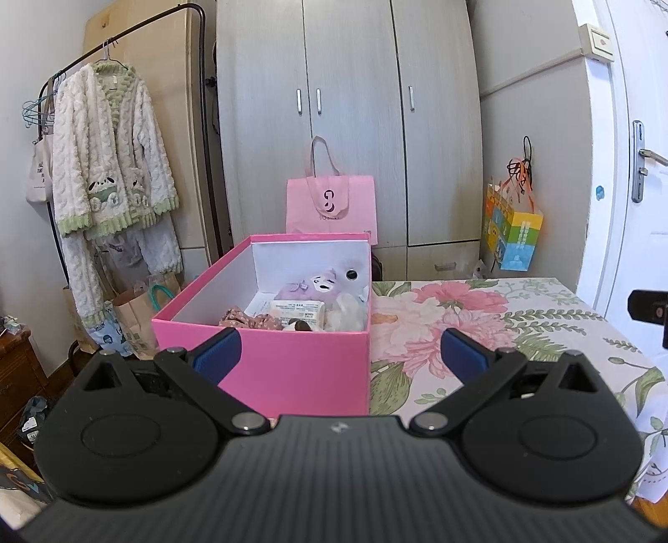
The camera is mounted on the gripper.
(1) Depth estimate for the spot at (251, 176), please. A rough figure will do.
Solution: Around 115 cm.
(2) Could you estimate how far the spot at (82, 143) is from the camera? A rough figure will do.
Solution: Looks like 71 cm.
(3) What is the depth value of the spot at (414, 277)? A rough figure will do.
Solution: It's about 133 cm away.
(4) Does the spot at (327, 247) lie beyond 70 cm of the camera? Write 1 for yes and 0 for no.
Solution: 0
